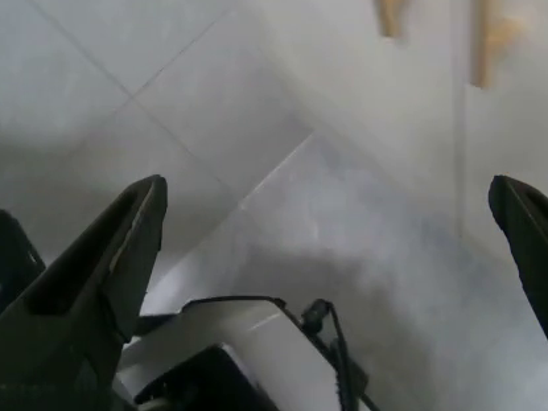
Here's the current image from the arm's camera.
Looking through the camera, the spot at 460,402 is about 0.66 meters away.
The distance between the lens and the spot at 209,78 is 0.70 meters.
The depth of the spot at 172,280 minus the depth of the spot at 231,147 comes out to 0.20 meters.
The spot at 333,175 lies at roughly 0.93 meters from the camera.
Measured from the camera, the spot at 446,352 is 0.70 meters away.
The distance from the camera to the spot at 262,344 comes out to 0.60 meters.
